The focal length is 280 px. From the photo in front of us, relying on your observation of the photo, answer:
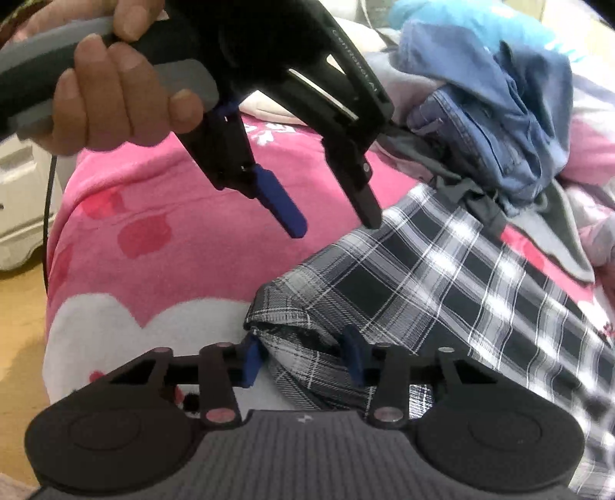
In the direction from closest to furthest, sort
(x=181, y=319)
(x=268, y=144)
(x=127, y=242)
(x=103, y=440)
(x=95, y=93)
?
(x=103, y=440) → (x=95, y=93) → (x=181, y=319) → (x=127, y=242) → (x=268, y=144)

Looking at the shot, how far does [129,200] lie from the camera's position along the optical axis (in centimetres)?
21.8

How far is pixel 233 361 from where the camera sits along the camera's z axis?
0.301ft

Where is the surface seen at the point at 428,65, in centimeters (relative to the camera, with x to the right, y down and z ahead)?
(15.4, -24.7, 26.9)

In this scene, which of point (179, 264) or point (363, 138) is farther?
point (179, 264)

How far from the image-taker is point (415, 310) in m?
0.183

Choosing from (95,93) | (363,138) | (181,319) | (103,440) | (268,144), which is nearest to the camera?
(103,440)

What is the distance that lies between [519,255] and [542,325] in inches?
3.53

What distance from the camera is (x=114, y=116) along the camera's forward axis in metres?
0.079

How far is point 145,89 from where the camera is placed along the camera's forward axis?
0.081m

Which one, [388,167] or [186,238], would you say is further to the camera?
[388,167]

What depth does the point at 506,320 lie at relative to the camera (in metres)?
0.197

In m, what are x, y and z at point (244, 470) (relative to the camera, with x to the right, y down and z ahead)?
(-0.011, 0.037, 0.040)

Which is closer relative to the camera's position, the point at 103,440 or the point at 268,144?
the point at 103,440

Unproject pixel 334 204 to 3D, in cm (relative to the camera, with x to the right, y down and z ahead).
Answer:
(2.6, -5.2, 24.9)

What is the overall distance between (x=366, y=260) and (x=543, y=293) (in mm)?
211

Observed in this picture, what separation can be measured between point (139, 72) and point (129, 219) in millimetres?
155

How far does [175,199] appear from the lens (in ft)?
0.738

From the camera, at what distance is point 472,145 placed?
0.303 metres

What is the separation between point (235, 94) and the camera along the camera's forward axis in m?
0.124

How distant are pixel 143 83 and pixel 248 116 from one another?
1.075 feet

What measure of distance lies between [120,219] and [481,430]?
25.9 centimetres

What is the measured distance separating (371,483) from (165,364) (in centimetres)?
6.9
